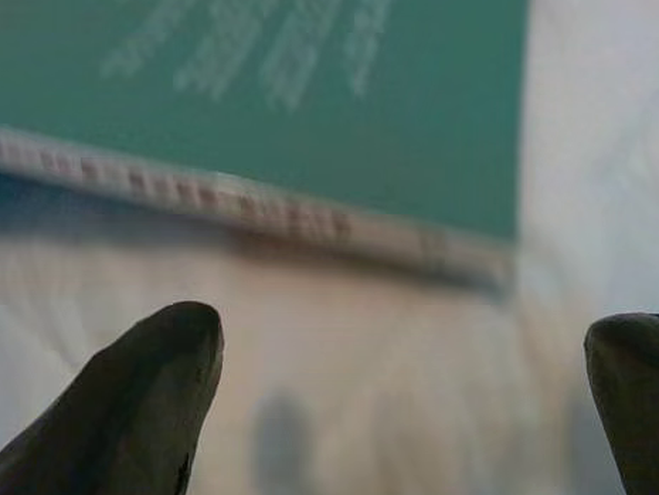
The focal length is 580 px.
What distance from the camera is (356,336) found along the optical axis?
0.15 metres

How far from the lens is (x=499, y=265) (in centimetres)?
14.6

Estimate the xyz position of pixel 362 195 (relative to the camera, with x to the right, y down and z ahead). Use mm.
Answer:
(9, -14, 152)

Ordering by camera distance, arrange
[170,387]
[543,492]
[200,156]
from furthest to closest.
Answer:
[200,156] → [543,492] → [170,387]

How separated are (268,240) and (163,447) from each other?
9.4 cm

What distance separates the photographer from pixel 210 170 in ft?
0.51

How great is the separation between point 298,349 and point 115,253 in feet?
0.21

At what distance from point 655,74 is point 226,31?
0.13 meters

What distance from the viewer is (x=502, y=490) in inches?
5.30

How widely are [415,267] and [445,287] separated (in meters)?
0.01

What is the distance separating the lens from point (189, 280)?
164 mm

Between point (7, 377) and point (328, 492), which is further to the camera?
point (7, 377)

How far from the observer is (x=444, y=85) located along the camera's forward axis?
175mm

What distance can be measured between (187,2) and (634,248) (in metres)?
0.17

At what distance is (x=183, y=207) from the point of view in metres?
0.16

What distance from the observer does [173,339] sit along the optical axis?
86 millimetres

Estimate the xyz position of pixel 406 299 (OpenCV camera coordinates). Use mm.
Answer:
(20, 14, 148)

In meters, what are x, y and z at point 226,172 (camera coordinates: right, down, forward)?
(-0.027, -0.020, 0.156)

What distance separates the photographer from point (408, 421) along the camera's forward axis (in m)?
0.14

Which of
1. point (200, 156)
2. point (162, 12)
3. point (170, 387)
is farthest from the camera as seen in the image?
point (162, 12)

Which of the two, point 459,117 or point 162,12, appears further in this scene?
point 162,12

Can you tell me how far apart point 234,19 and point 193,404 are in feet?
0.49

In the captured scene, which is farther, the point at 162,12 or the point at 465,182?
the point at 162,12
